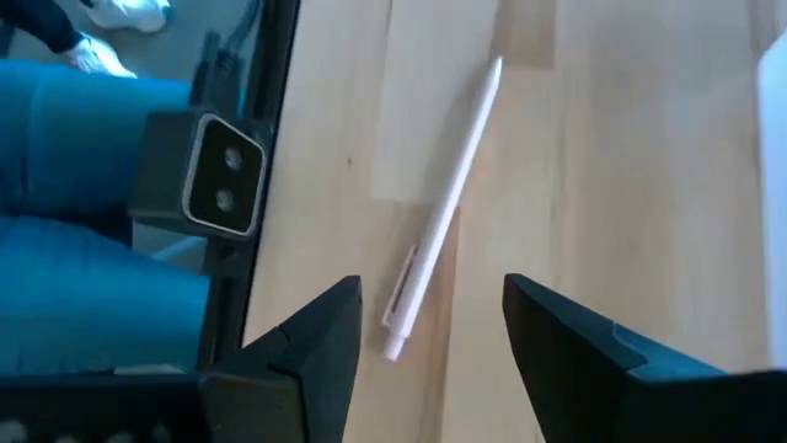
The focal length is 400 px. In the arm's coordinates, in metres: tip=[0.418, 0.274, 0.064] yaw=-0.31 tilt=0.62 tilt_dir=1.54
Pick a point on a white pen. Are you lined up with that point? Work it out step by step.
White pen: pixel (406, 302)
Going straight down, the gripper lands at: (453, 301)
Offset right in the image: about -0.021 m
Offset up in the image: about 0.000 m
Image right, in the arm's axes = (cos(yaw), sin(yaw)) = (cos(-0.31), sin(-0.31)) = (0.952, -0.305)
Image up, in the arm's axes = (-sin(yaw), cos(yaw)) = (0.305, 0.952)
Move = offset right * image right + offset up * image up = -0.021 * (0.952, -0.305) + 0.000 * (0.305, 0.952) = (-0.020, 0.006) m
Target = tip + move = (0.418, 0.274) + (-0.020, 0.006) = (0.398, 0.280) m
Distance to move = sqrt((-0.020)^2 + 0.006^2) = 0.021 m
Lined up (within 0.02 m)? 0.021 >= 0.02, so no
